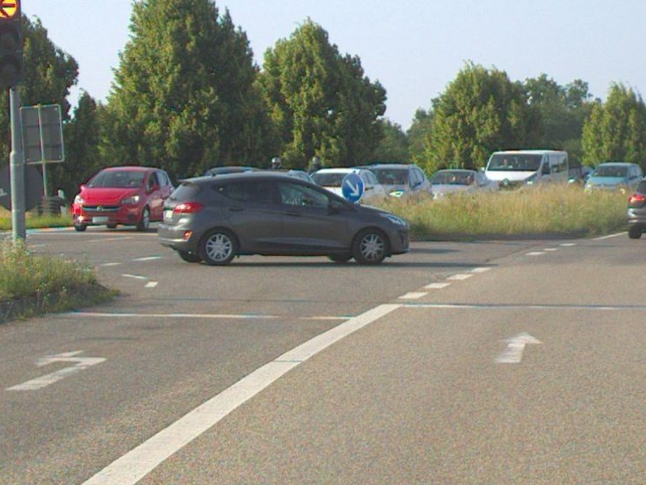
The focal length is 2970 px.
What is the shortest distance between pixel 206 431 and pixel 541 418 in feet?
7.37

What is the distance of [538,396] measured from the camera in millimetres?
20454

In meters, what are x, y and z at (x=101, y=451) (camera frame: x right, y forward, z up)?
(-1.21, 16.34, -1.14)

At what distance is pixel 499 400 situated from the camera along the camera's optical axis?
20135 millimetres

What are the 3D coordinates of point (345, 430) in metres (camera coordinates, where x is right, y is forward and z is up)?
(0.14, 17.92, -1.13)

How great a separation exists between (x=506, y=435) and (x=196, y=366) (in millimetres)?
6258

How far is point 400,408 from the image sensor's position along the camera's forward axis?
19.3 m

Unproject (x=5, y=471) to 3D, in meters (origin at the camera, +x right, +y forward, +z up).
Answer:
(-1.62, 15.23, -1.16)

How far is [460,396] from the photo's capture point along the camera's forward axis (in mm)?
20447

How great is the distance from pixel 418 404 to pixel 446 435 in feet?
7.07

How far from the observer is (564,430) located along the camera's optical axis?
17960 mm

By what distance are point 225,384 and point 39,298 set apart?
33.6 ft

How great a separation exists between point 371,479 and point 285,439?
7.46ft

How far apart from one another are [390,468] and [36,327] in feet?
44.3

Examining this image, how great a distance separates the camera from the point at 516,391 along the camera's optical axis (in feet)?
68.8

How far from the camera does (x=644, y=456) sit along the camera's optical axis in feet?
53.2

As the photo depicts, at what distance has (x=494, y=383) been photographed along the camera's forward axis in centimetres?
2188

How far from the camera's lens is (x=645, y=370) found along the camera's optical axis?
23.2m
